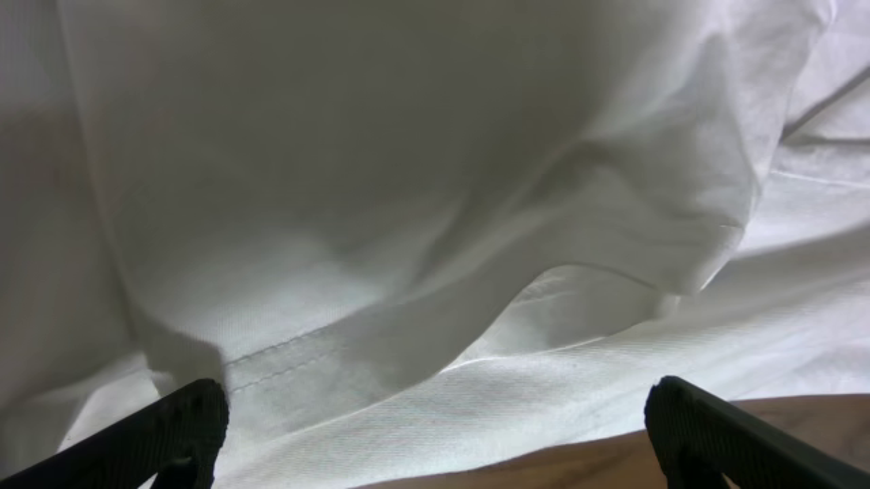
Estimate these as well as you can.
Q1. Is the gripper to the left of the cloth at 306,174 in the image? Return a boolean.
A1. False

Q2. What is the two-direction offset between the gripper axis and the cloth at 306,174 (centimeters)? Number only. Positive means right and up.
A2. (-2.8, 4.4)

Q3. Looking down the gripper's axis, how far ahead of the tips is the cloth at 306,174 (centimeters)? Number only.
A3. 2.3

